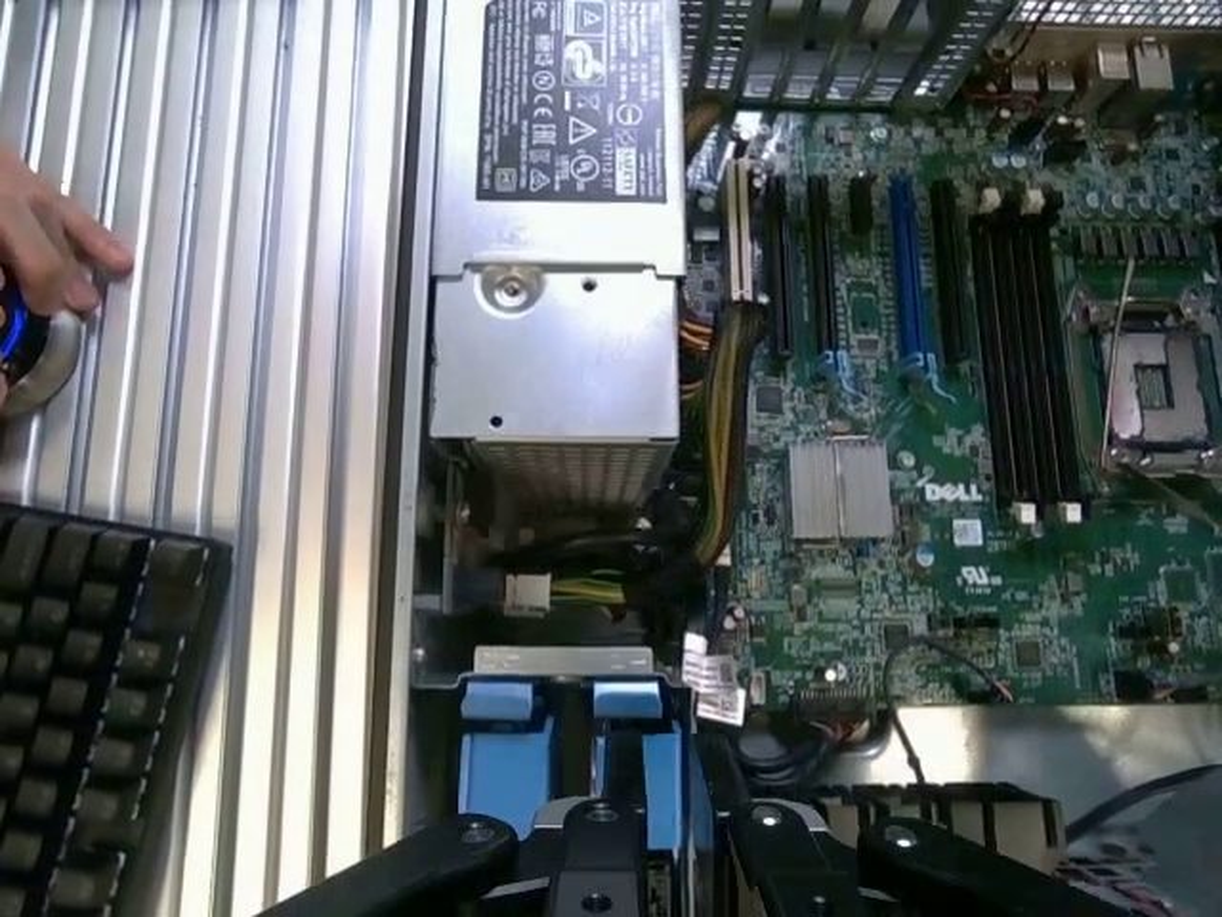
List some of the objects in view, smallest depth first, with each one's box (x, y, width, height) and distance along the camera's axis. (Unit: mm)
- silver power supply: [432, 0, 253, 512]; 193 mm
- black keyboard: [0, 504, 231, 413]; 303 mm
- silver heat sink: [789, 437, 105, 104]; 324 mm
- green computer motherboard: [724, 115, 498, 590]; 326 mm

